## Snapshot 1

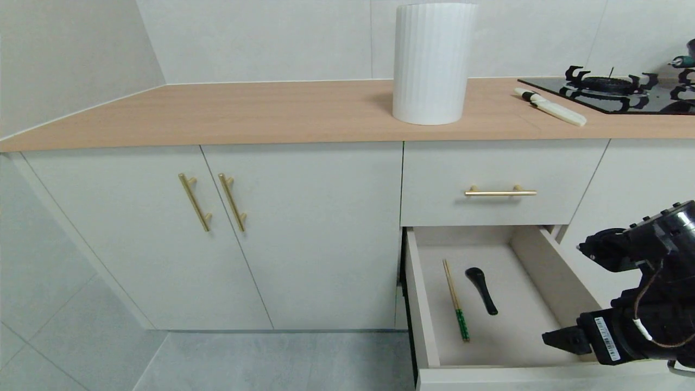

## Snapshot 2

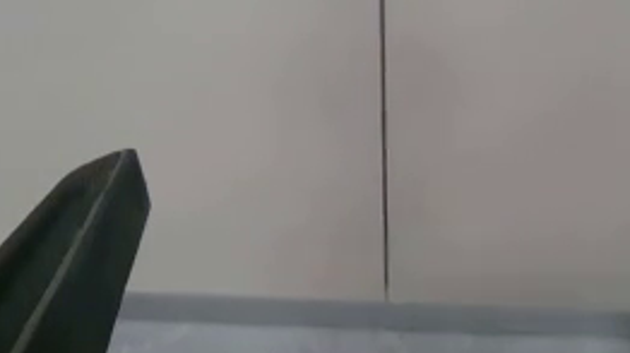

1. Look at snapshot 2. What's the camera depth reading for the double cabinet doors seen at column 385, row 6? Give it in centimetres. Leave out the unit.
58.1
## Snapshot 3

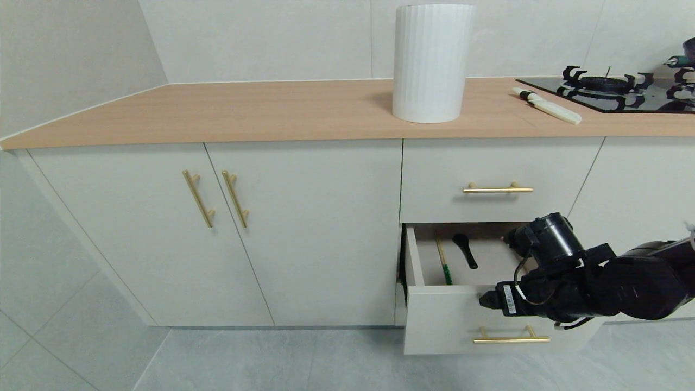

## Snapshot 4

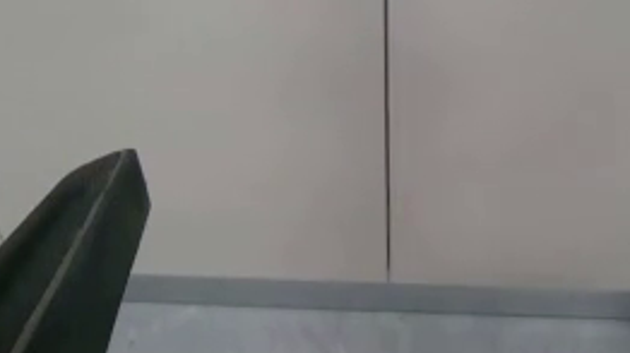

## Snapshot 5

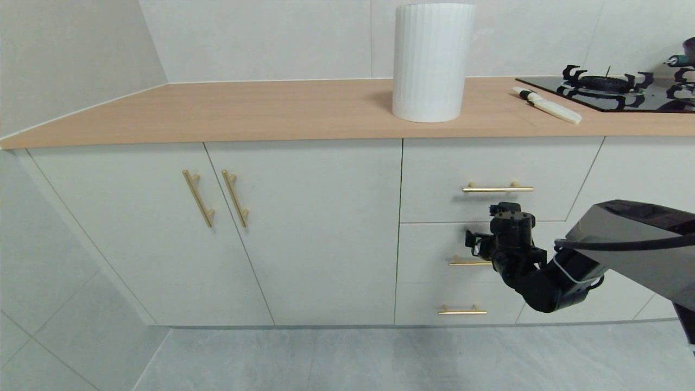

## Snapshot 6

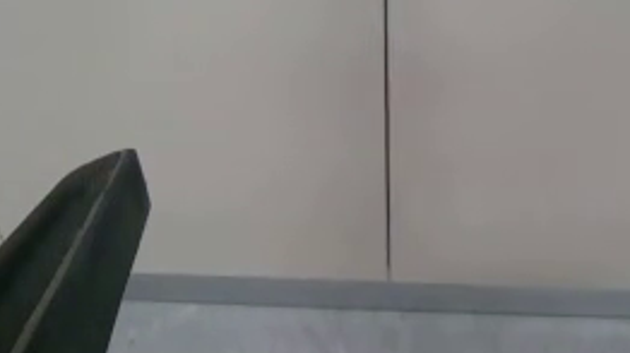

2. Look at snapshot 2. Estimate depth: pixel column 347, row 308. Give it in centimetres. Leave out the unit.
91.6
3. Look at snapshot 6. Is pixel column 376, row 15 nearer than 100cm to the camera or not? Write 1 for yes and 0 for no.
1
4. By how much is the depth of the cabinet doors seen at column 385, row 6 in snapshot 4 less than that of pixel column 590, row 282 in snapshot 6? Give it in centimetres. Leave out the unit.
18.7
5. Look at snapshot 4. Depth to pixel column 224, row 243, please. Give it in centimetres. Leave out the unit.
81.9
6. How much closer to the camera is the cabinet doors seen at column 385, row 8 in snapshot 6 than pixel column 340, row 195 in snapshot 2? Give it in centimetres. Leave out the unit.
10.2
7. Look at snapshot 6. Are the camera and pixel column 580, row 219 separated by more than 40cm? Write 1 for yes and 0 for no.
1
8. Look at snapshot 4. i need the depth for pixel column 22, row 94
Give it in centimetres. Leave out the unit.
71.5
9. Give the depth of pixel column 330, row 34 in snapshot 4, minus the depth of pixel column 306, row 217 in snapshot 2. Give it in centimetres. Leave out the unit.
-10.5
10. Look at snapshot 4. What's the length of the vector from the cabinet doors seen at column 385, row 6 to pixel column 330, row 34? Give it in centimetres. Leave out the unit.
5.1
